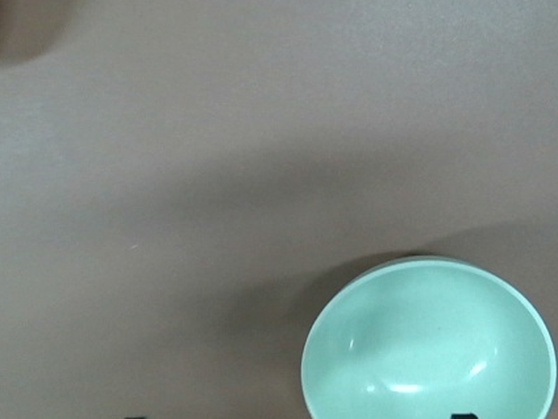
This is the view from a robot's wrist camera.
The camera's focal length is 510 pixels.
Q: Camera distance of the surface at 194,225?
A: Roughly 32.4 cm from the viewpoint.
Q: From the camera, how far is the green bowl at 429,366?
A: Somewhere near 31.1 cm.
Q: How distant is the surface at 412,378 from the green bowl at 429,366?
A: Around 1.4 cm, point to point.
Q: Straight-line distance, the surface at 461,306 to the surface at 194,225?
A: About 17.1 cm apart.
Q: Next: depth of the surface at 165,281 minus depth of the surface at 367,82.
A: That's about 5.3 cm.
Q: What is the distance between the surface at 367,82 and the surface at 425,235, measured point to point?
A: roughly 9.5 cm
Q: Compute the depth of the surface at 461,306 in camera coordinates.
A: The depth is 29.6 cm.
